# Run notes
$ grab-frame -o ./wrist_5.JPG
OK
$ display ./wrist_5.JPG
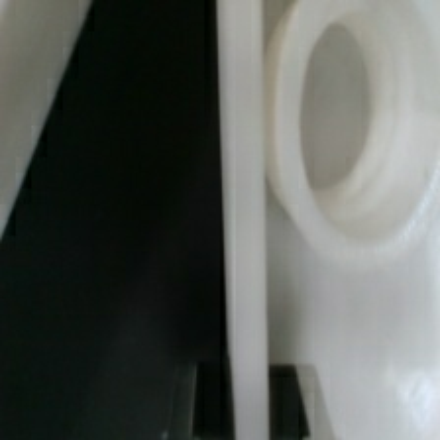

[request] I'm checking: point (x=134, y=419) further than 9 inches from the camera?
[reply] no
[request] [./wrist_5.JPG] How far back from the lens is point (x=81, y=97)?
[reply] 3.8 inches
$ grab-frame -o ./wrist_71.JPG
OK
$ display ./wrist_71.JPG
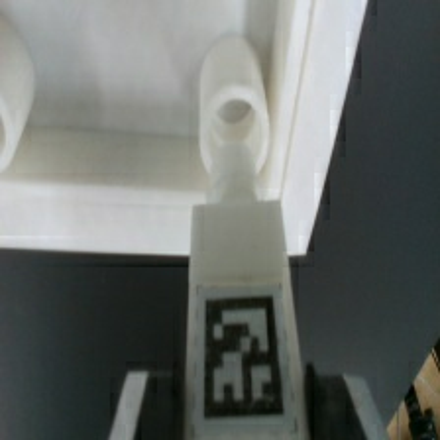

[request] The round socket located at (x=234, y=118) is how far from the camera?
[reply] 6.6 inches
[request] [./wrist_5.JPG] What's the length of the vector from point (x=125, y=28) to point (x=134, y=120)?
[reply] 0.6 inches
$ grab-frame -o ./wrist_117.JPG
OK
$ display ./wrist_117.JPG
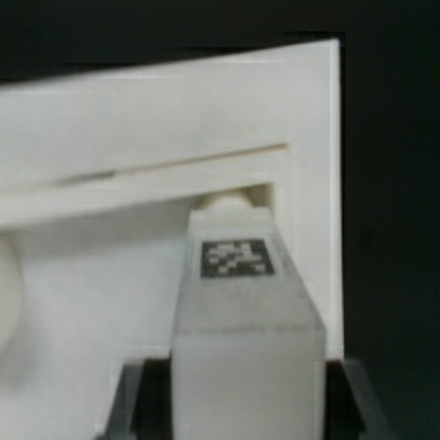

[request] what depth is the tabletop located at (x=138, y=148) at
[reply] 4.7 inches
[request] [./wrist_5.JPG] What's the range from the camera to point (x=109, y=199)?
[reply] 4.0 inches
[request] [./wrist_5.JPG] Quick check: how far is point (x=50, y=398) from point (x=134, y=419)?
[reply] 1.1 inches
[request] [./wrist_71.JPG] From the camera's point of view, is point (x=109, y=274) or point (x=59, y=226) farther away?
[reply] point (x=109, y=274)
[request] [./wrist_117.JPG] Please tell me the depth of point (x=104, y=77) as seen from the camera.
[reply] 4.6 inches
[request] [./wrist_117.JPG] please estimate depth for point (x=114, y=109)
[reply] 4.6 inches
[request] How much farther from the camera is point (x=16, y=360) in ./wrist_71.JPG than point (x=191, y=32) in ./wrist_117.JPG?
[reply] 4.6 inches
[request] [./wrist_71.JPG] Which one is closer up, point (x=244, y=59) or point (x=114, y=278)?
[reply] point (x=244, y=59)
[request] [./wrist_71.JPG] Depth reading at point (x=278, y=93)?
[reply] 5.5 inches
